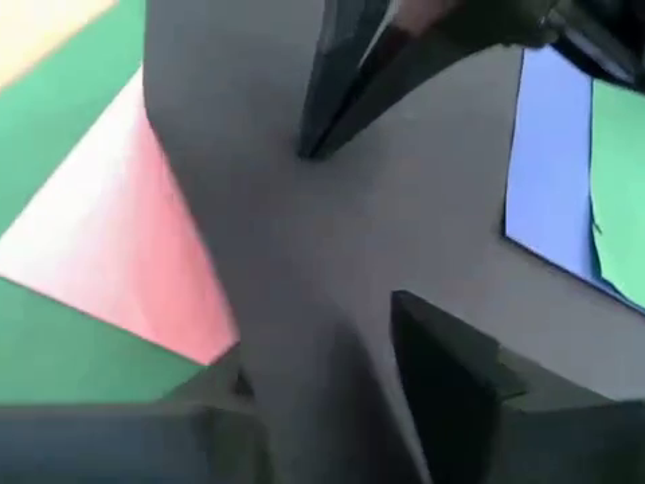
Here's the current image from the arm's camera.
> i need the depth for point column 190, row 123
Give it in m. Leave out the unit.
0.146
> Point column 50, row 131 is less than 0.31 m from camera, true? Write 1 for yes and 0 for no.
1
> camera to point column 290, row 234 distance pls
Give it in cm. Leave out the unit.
14.6
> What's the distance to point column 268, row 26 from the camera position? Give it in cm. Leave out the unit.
17.8
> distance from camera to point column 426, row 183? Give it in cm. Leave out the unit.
18.2
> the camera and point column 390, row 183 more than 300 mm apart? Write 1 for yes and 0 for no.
0
